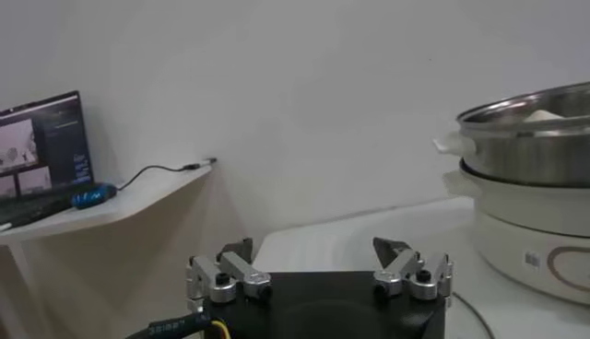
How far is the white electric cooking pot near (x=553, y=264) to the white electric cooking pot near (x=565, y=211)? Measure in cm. roughly 6.7 cm
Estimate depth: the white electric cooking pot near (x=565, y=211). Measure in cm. roughly 31.7 cm
